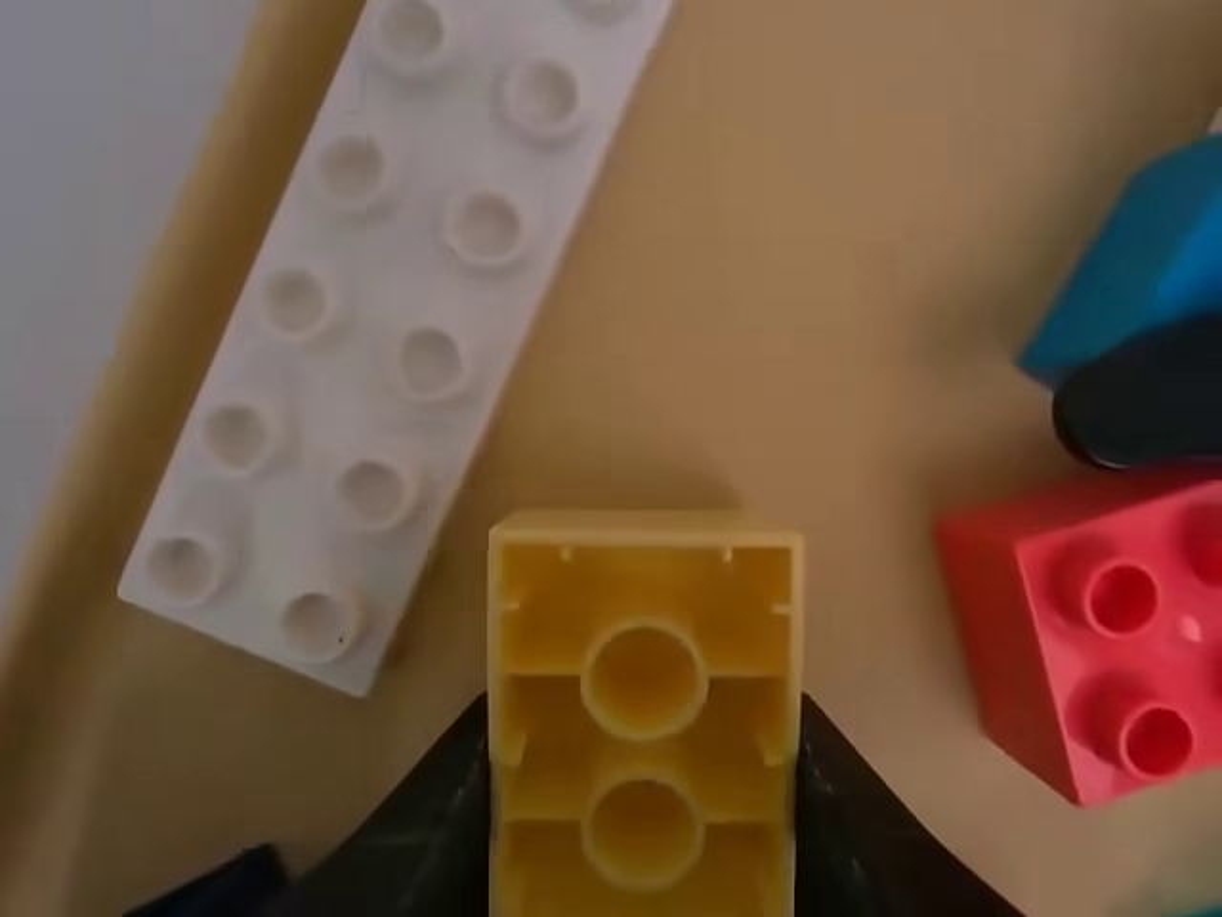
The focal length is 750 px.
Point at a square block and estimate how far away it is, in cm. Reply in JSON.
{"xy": [646, 629], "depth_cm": 7.8}
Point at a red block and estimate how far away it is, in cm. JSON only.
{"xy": [1083, 581], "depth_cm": 7.9}
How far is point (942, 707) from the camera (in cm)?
10.3
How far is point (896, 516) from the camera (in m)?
0.102
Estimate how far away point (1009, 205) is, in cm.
10.0
